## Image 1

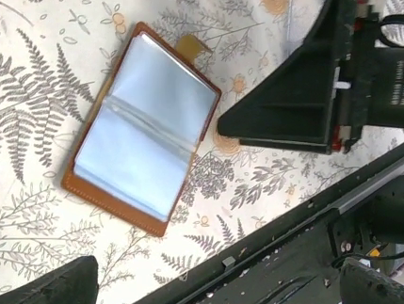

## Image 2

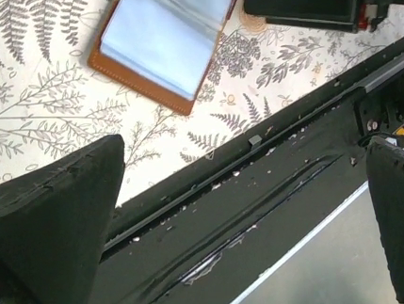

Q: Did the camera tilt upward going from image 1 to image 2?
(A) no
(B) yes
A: (A) no
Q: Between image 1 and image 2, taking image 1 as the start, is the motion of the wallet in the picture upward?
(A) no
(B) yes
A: (B) yes
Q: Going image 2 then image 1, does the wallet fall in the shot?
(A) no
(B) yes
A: (B) yes
